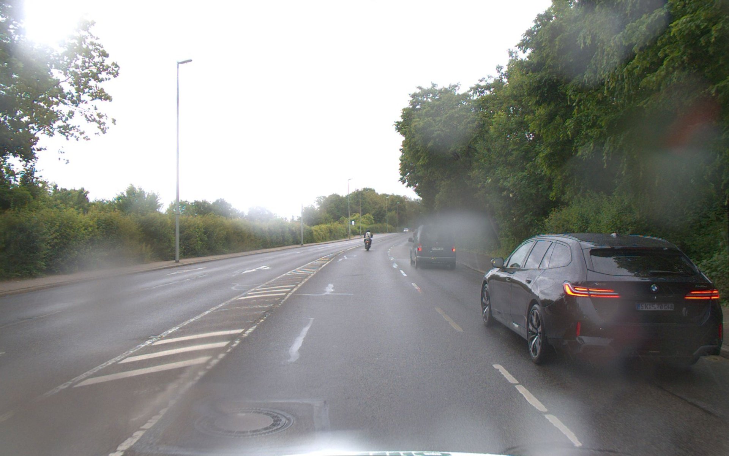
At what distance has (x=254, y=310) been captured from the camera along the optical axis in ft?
38.1

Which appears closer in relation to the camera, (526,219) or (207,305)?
(207,305)

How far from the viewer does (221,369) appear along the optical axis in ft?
22.6

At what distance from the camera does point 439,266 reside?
2542 cm

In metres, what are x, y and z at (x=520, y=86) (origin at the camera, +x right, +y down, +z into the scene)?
(4.63, -4.04, 18.92)

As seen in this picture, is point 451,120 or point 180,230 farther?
point 180,230

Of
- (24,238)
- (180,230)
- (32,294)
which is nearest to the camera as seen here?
(32,294)

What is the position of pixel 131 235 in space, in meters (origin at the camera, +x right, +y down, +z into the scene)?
(-11.90, 0.55, 30.59)

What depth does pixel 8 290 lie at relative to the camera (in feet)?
56.0

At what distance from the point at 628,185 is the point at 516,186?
10.8 m

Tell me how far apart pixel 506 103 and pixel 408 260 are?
340 inches

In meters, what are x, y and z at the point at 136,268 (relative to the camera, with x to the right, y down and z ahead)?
(-10.37, 1.87, 27.16)

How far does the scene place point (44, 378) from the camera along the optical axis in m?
6.44

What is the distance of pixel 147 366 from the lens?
22.5 feet

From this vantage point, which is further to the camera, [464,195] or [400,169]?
[400,169]

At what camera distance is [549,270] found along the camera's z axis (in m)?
6.11

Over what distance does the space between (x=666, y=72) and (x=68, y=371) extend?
9.23 m

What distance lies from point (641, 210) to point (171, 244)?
26.1 meters

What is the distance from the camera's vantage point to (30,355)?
306 inches

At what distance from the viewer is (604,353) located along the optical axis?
19.5ft

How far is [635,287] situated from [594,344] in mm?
735

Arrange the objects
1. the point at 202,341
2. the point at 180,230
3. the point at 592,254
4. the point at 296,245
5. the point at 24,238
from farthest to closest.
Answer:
the point at 296,245, the point at 180,230, the point at 24,238, the point at 202,341, the point at 592,254

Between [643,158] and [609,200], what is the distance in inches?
156
